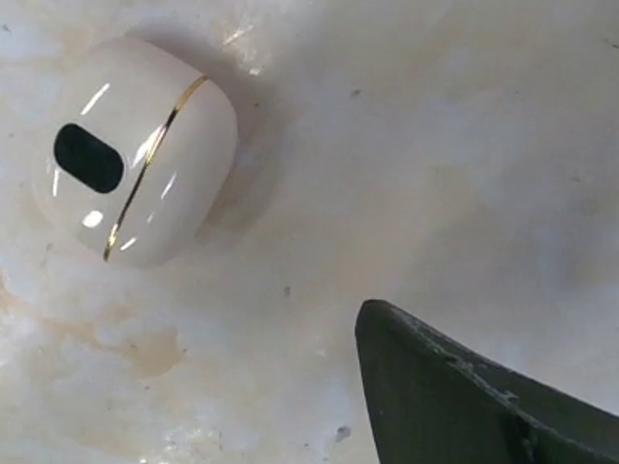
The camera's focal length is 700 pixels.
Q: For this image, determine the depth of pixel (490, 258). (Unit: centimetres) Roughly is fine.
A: 17 cm
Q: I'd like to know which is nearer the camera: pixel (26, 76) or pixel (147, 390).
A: Pixel (26, 76)
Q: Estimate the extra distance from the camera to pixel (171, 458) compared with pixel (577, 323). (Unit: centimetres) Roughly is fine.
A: 4 cm
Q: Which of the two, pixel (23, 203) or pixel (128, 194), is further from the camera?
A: Pixel (23, 203)
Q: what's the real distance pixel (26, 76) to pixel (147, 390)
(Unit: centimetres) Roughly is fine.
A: 10 cm
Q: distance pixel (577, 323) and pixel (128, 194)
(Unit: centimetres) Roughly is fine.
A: 11 cm
